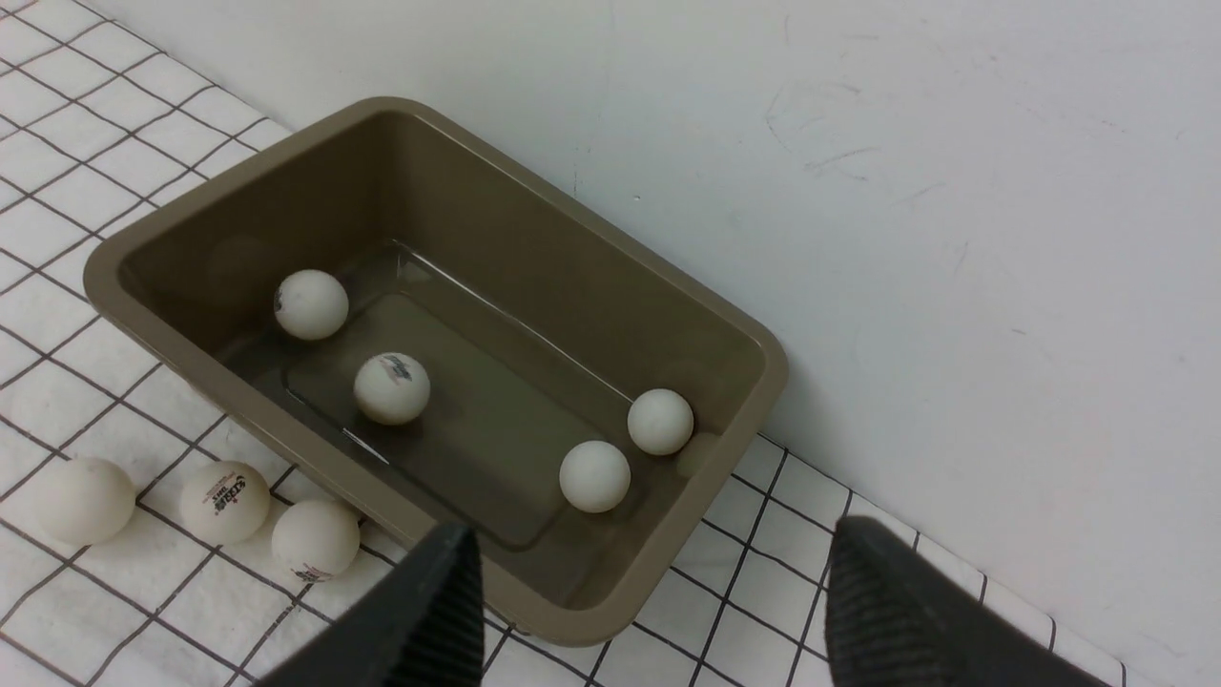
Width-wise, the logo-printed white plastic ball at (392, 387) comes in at 1.6 inches.
